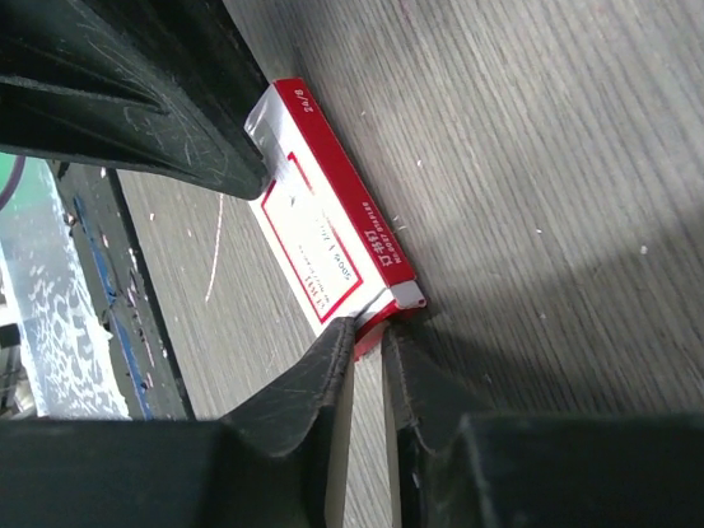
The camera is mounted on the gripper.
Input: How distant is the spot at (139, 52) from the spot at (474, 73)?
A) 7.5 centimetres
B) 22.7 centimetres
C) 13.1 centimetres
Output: A
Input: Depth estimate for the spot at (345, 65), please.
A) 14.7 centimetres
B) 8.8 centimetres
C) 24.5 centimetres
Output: A
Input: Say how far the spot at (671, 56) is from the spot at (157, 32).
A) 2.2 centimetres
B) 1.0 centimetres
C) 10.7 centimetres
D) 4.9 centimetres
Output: C
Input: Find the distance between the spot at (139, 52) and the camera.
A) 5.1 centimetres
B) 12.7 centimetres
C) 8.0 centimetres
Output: B
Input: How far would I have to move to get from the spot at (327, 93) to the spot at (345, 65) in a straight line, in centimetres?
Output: 1.1 centimetres
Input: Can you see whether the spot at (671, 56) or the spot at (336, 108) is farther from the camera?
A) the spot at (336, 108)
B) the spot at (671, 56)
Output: A
